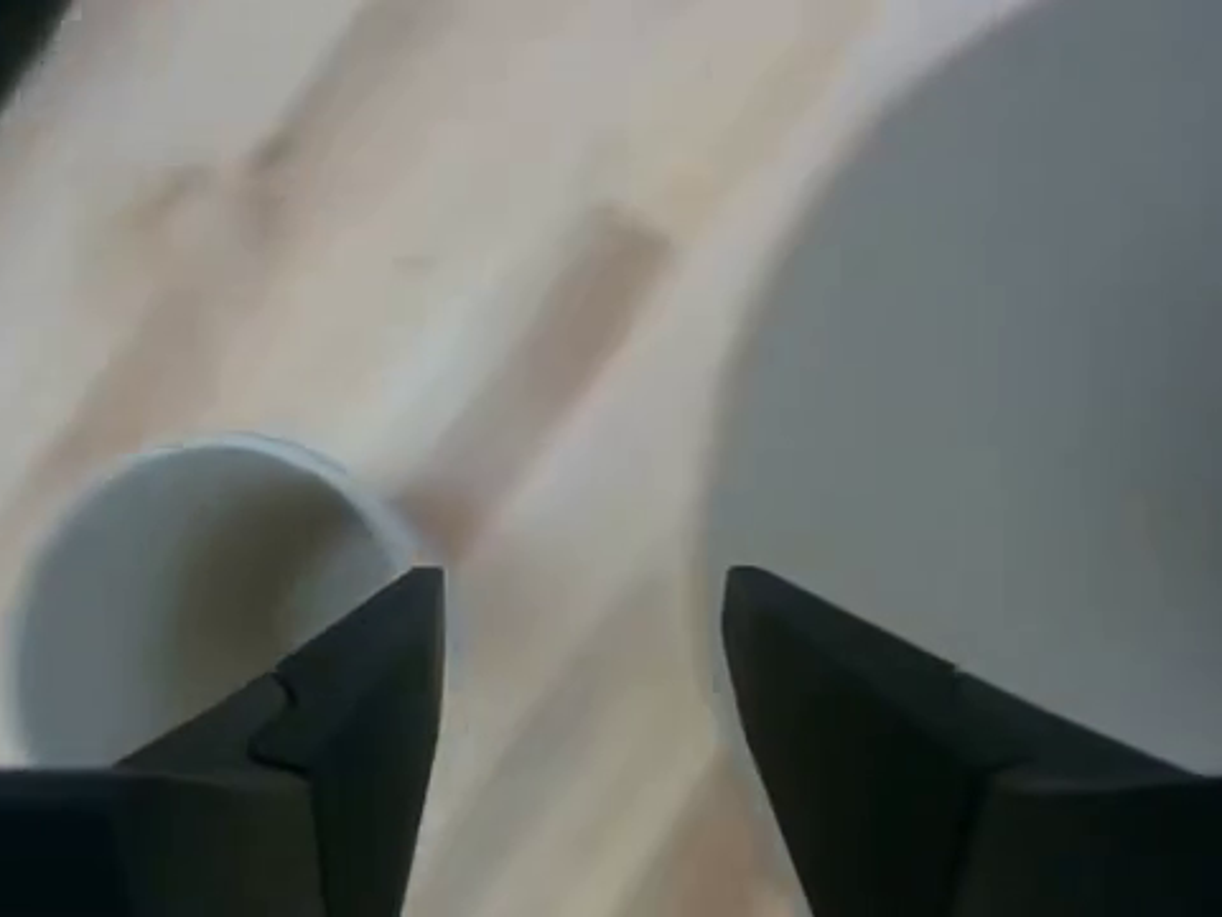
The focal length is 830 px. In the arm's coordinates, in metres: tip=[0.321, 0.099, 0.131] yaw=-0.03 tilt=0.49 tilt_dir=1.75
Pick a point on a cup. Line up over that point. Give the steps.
Cup: at (217, 508)
Going straight down, the gripper lands at: (602, 589)
Offset right in the image ≈ -0.086 m
Offset up in the image ≈ 0.019 m
Image right, in the arm's axes = (cos(yaw), sin(yaw)) = (cos(-0.03), sin(-0.03)) = (1.000, -0.030)
Image up, in the arm's axes = (-sin(yaw), cos(yaw)) = (0.030, 1.000)
Move = offset right × image right + offset up × image up = -0.086 × (1.000, -0.030) + 0.019 × (0.030, 1.000) = (-0.085, 0.022) m
New position = tip + move = (0.321, 0.099) + (-0.085, 0.022) = (0.236, 0.121) m
Distance to move = √((-0.085)² + 0.022²) = 0.088 m
Lined up already (within 0.02 m)? 0.088 ≥ 0.02, so no
